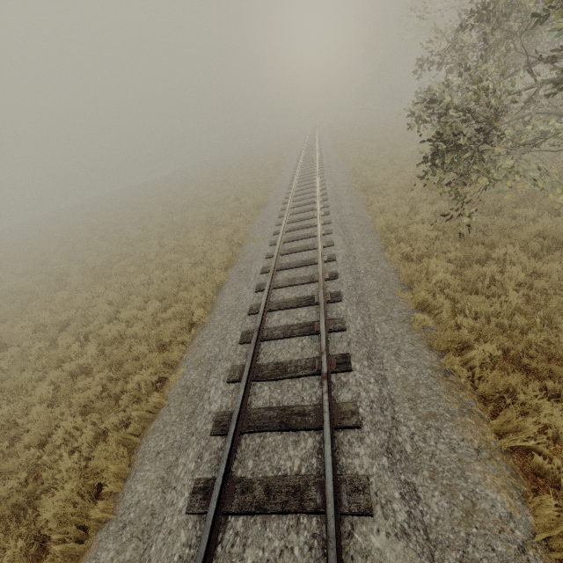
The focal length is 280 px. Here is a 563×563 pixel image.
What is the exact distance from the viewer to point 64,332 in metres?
9.95

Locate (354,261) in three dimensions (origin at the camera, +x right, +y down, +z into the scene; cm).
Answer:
(225, -61, 873)

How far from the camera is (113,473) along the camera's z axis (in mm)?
4836

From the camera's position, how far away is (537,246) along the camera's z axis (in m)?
7.35

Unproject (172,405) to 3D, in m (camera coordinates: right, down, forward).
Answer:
(-2.23, 2.54, 5.79)

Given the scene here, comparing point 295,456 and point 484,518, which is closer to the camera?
point 484,518

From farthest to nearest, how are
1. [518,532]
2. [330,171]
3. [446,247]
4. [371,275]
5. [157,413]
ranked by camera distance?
1. [330,171]
2. [446,247]
3. [371,275]
4. [157,413]
5. [518,532]

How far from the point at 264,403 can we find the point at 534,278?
6.81m

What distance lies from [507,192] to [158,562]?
46.6 feet

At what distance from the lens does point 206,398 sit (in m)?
5.61

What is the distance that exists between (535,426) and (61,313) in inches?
583

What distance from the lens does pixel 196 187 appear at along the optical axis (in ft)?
105

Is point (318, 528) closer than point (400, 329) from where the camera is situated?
Yes

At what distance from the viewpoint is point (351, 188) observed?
1556 cm

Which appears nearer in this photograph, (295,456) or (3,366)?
(295,456)

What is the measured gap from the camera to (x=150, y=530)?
3.97 m

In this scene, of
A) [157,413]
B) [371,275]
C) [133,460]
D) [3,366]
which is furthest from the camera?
[3,366]

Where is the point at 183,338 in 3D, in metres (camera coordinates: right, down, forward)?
(-2.78, 1.61, 7.98)

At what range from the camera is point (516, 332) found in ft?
17.4

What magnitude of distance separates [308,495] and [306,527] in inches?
12.4

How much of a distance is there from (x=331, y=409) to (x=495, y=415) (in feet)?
8.72
